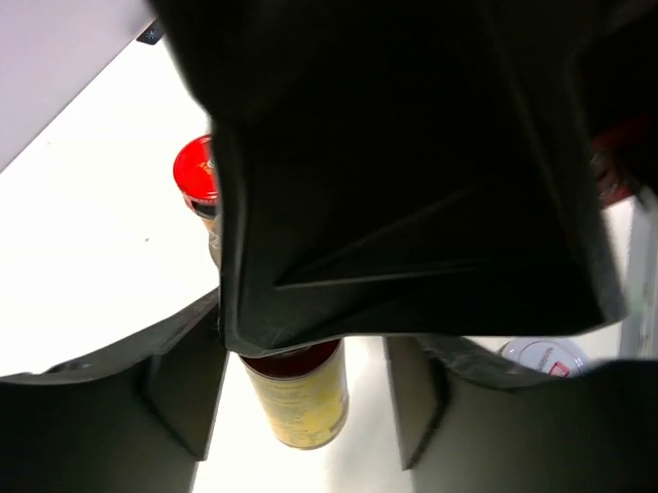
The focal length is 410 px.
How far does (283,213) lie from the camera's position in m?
0.069

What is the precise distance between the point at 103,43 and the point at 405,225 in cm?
64.2

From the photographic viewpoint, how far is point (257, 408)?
0.358 m

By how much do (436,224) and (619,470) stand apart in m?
0.040

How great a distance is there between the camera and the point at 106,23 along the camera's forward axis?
1.792ft

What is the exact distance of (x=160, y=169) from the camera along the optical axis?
0.480m

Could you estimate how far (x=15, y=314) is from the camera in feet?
1.316

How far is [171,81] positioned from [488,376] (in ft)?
1.938

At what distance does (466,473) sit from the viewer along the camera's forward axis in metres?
0.067

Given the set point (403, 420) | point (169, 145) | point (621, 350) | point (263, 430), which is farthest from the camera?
point (169, 145)

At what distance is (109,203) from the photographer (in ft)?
1.506

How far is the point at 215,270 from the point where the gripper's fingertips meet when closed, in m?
0.289

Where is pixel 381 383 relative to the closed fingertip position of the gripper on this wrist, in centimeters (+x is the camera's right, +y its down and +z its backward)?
(6.0, 10.4, -21.6)

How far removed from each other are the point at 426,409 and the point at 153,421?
0.055 meters

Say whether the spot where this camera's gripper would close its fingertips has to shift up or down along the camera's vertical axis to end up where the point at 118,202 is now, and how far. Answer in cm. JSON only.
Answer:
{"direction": "up", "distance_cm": 7.1}

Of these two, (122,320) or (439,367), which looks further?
(122,320)

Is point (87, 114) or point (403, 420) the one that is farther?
point (87, 114)

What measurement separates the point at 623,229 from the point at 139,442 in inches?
20.13

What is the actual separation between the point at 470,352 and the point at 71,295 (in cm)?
43.3

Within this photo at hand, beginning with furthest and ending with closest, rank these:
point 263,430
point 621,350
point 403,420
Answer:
point 621,350 → point 263,430 → point 403,420

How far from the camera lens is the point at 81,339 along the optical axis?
1.274ft

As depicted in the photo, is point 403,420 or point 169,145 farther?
point 169,145

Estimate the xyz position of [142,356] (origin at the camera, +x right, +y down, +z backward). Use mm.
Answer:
(-37, 22, -82)

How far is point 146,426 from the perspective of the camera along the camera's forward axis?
7.6 centimetres

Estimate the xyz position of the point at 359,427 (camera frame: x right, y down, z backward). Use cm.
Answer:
(3.3, 15.4, -34.9)

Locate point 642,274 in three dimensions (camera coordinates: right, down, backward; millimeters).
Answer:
(331, 25, -411)

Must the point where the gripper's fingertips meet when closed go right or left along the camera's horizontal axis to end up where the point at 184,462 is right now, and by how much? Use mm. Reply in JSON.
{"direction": "left", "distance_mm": 28}
